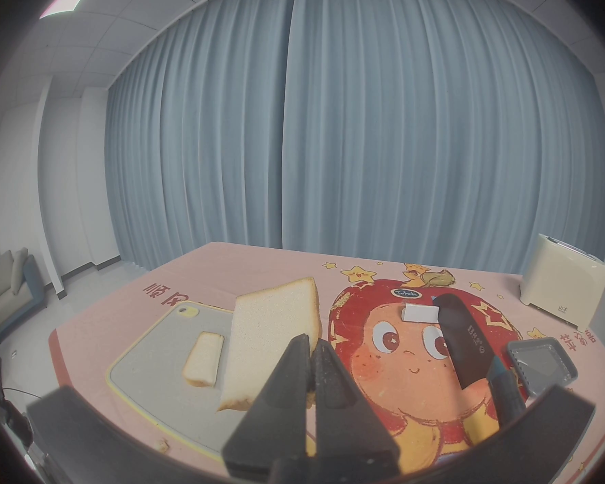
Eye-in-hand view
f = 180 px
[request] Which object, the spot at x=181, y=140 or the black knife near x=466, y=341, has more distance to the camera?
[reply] The spot at x=181, y=140
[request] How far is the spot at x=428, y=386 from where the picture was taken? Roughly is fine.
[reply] Roughly 5 inches
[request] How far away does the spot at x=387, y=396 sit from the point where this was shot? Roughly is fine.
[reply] Roughly 5 inches
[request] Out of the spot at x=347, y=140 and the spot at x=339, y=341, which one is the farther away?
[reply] The spot at x=347, y=140
